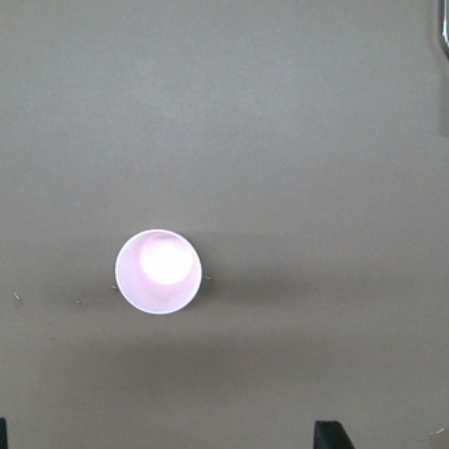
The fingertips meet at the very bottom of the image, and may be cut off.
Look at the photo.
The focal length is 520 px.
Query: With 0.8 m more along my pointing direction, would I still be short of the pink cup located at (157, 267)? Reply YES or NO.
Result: NO
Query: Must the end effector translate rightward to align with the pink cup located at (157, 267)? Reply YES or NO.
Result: NO
